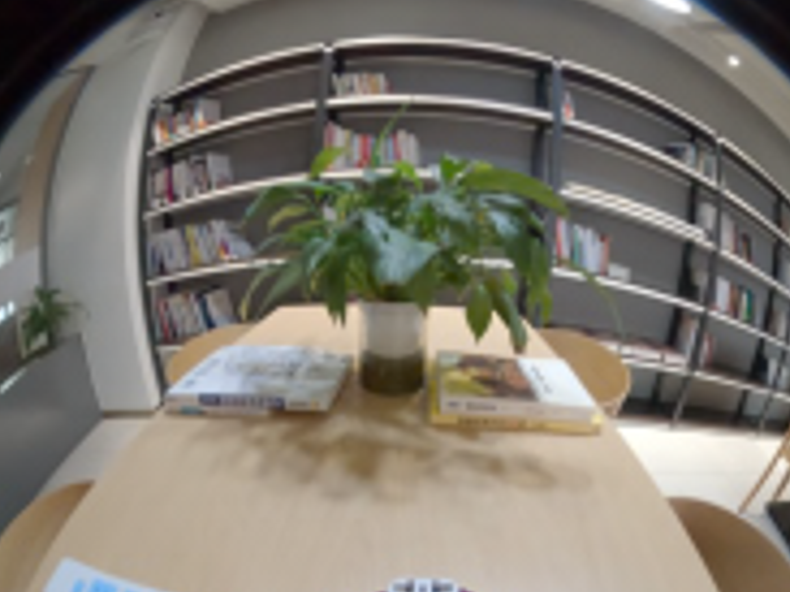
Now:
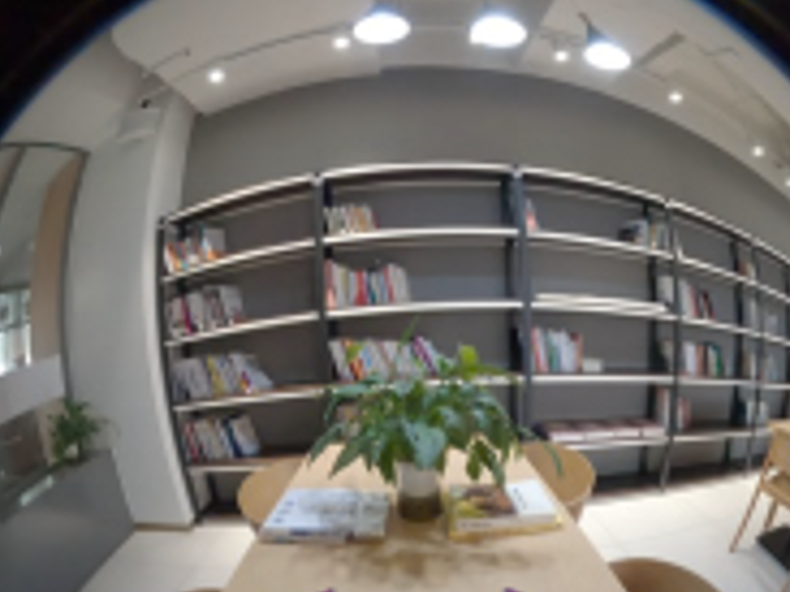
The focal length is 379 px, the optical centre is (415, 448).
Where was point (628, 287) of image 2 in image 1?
[666, 205]
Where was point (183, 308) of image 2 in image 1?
[167, 179]
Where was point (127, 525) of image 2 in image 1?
[94, 413]
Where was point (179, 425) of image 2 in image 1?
[151, 302]
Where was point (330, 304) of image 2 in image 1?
[327, 167]
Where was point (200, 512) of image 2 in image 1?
hidden
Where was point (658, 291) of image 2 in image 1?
[698, 218]
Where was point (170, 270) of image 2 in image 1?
[157, 142]
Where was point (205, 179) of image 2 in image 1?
[208, 61]
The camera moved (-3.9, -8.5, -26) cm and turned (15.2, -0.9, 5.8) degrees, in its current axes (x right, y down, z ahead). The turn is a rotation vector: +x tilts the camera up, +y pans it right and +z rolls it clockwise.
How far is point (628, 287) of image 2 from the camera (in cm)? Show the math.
In image 1: (666, 205)
Lens distortion: too large to triangulate
Depth by eye: about 205.1 cm
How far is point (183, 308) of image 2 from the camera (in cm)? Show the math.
In image 1: (167, 179)
Lens distortion: too large to triangulate
Depth by eye: about 189.9 cm
